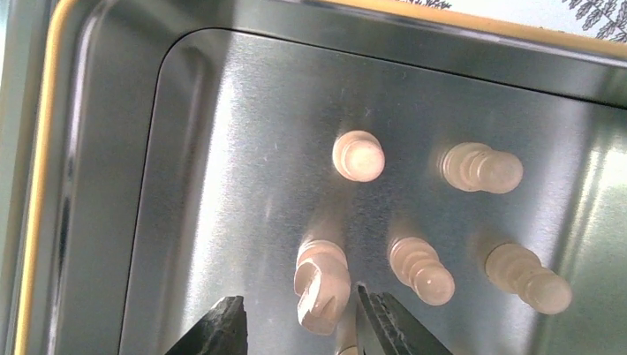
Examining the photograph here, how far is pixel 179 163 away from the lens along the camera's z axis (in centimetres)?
13.1

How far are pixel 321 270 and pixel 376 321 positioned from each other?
0.087ft

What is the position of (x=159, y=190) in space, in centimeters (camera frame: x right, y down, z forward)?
(-5.5, 0.5, 13.2)

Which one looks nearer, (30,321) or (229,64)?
(30,321)

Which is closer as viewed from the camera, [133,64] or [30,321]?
[30,321]

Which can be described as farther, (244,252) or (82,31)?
(244,252)

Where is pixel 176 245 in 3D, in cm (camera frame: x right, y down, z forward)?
(-4.9, 2.4, 13.4)

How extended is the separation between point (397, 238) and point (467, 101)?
5.1 centimetres

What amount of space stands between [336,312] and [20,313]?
0.073 meters

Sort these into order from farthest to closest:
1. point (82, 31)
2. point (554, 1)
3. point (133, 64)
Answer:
1. point (554, 1)
2. point (133, 64)
3. point (82, 31)

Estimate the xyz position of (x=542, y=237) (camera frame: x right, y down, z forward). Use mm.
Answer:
(79, 21, 132)

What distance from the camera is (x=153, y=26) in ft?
0.345

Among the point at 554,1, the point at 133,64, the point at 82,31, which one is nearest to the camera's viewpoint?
the point at 82,31

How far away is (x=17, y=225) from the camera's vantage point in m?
0.136

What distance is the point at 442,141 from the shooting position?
0.128 m

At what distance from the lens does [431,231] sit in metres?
0.132

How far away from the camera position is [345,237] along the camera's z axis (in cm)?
13.3

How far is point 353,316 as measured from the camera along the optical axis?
13.6 cm

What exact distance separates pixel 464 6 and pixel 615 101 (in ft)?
0.190

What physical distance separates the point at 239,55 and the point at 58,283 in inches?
3.33

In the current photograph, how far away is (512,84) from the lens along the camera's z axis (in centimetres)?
12.4

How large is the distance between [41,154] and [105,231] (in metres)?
0.038

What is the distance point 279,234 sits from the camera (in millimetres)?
133
